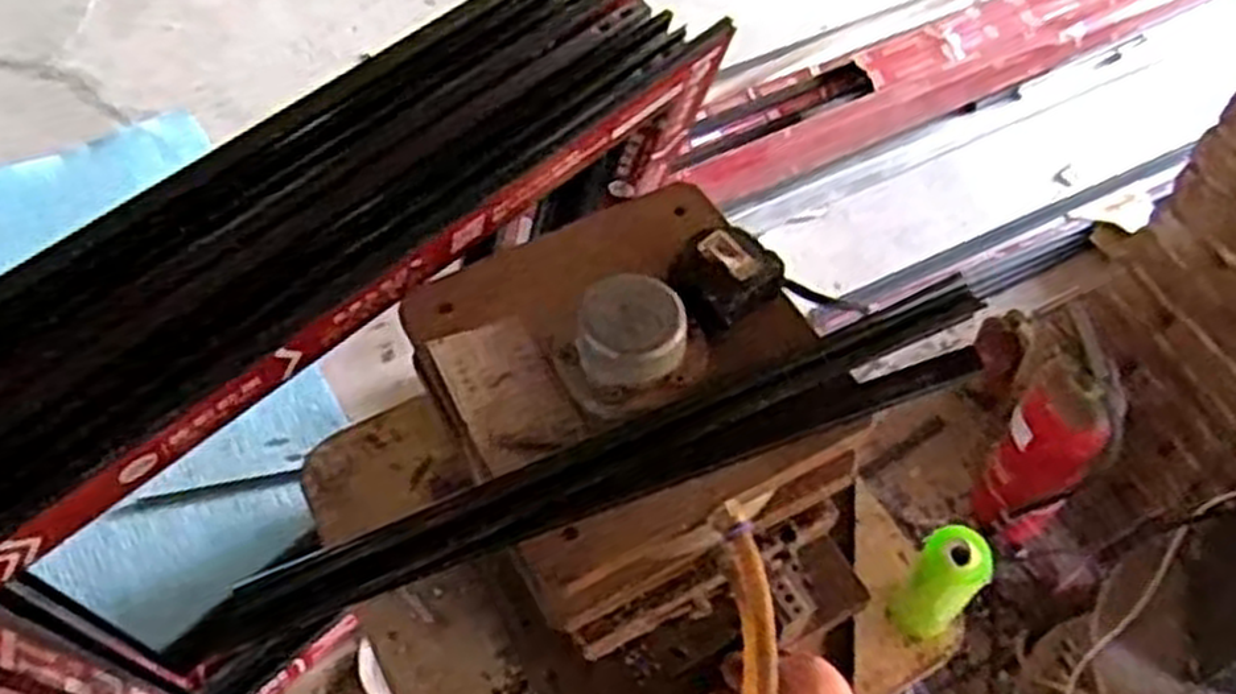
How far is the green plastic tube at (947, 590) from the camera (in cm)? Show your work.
Opposite edges: (980, 534), (896, 628)
Actual size ~ 9.5 cm
Apparent size = sqrt((980 - 896)**2 + (628 - 534)**2) = 126 px
Focal length ~ 1040 px
Distance from the camera = focal length * actual size / apparent size = 1040 * 9.5 / 126 = 78.4 cm
